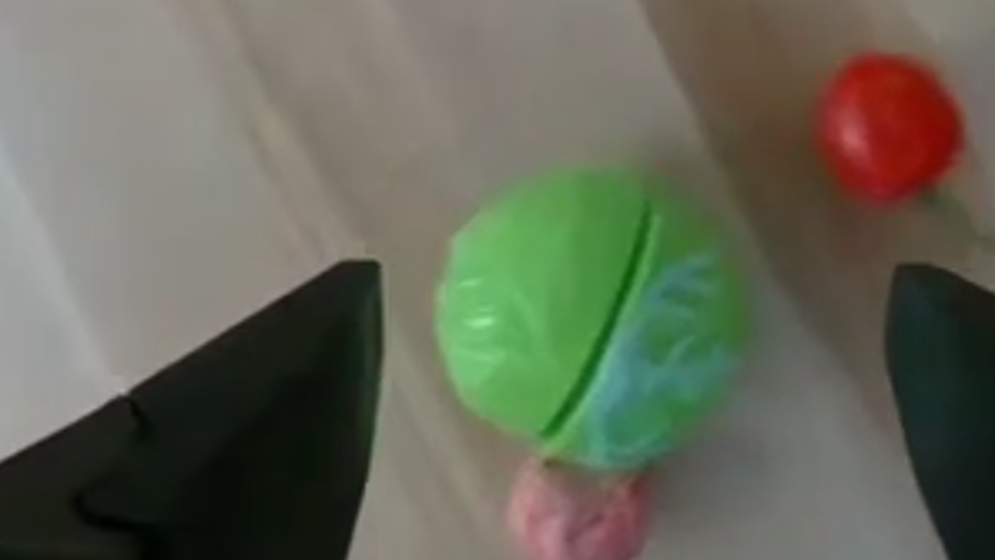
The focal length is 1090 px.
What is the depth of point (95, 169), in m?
0.219
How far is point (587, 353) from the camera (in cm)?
16.6
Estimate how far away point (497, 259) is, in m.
0.174
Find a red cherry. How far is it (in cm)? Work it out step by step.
Location: (892, 119)
Edges: (851, 65), (925, 188)
Apparent span = sqrt((925 - 851)^2 + (188 - 65)^2) = 144 px
Physical span: about 2.4 cm
Distance = focal length * physical span / apparent span = 1090 * 2.4 / 144 = 18.2 cm
